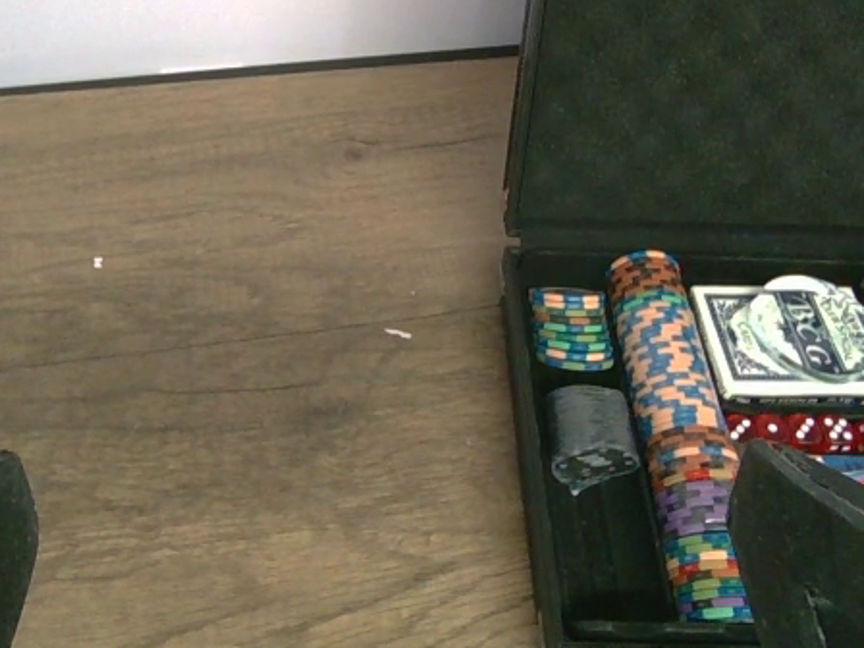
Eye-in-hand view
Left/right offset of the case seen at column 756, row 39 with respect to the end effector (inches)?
right 7.4 inches

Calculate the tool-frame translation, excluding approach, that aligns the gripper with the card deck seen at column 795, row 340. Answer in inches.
right 8.4 inches; down 5.7 inches

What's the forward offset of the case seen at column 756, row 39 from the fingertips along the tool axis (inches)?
12.0 inches

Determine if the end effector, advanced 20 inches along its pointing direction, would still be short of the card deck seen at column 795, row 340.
nope

